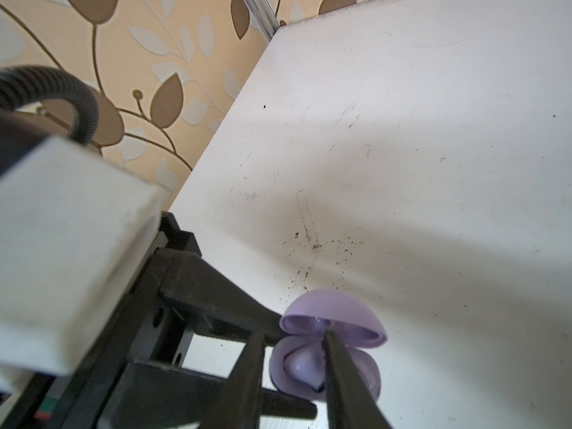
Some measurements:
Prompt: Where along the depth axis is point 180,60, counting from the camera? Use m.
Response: 0.509 metres

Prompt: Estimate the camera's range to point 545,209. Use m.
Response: 0.188 metres

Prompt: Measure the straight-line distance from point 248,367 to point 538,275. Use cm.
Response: 22.4 centimetres

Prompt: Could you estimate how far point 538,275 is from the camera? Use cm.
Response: 17.5 centimetres

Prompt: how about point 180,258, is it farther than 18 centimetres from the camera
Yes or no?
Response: No

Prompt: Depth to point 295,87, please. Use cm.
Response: 44.0 centimetres

